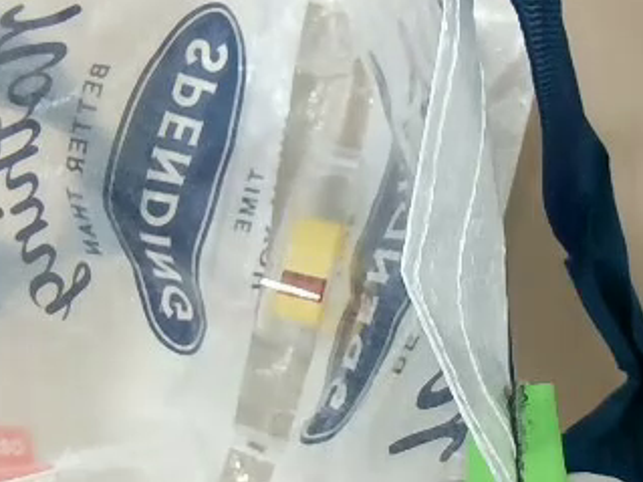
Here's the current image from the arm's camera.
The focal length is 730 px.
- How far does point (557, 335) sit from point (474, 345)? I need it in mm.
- 230 mm
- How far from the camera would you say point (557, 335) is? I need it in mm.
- 330 mm
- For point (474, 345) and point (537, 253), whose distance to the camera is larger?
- point (537, 253)
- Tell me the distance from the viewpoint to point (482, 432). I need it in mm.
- 117 mm
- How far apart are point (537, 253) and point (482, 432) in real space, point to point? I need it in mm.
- 230 mm
